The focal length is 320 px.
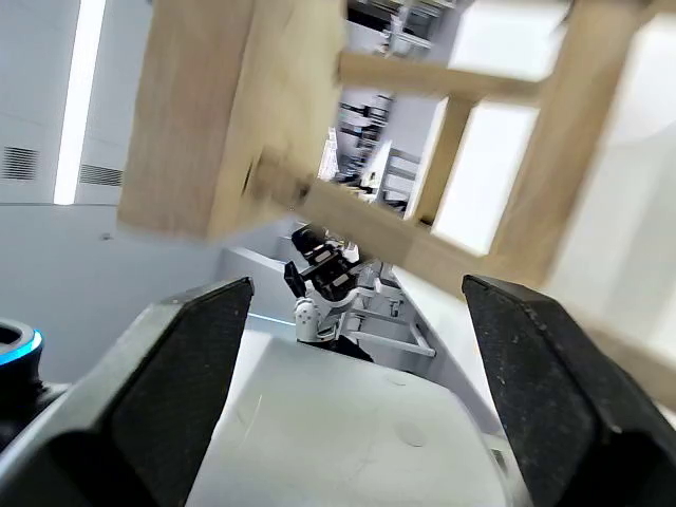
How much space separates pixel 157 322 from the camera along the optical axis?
0.211 ft

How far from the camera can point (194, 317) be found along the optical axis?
7.0 centimetres

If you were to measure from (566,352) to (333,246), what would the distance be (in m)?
0.380

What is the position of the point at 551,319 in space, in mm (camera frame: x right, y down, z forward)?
(40, 10, 64)

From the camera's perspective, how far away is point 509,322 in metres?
0.074

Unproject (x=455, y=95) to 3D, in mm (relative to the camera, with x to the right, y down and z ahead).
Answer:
(79, -130, 242)

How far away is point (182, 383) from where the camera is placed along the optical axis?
2.60 inches

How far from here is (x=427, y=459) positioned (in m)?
0.218

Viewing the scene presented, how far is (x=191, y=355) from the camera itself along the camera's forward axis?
6.9cm

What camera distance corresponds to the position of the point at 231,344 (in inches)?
3.53

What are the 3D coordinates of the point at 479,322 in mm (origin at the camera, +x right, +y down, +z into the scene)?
(37, 16, 94)

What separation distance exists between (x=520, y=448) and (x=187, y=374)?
2.90 inches

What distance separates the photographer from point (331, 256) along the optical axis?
1.408 ft

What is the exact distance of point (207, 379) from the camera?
0.077 m
